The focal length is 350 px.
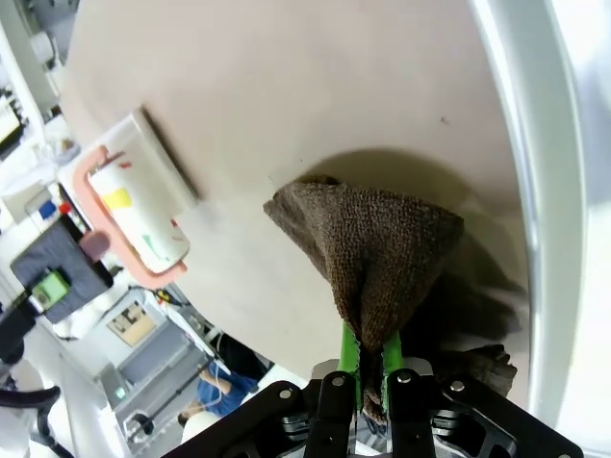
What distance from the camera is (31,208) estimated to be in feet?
13.165

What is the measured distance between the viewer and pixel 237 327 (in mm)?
576

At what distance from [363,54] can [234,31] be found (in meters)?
0.073

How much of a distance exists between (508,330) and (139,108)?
329 millimetres

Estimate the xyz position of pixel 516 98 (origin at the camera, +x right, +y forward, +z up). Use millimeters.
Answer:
(51, 71, 32)

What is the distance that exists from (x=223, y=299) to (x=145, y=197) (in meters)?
0.276

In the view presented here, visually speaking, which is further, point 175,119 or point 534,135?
point 175,119

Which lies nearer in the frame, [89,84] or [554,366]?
[554,366]

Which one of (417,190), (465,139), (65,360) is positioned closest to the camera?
(465,139)

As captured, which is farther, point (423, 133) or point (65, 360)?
point (65, 360)

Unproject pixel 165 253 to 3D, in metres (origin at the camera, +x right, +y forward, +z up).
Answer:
(-0.116, 0.276, -0.020)

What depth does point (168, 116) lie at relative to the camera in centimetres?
25.3

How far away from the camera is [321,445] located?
7.4 centimetres

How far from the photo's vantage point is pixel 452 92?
4.13 inches

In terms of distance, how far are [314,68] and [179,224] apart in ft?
1.084

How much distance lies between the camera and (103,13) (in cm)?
22.0

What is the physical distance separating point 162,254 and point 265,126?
0.506 feet

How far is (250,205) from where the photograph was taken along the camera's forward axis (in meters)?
0.253

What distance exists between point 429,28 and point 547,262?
82 mm

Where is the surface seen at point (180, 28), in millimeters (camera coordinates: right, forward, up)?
(-73, 175, 119)

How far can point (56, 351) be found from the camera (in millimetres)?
3823

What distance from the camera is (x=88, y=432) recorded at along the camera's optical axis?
2.828 metres

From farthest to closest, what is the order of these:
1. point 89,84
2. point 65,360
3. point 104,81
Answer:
point 65,360 > point 89,84 > point 104,81
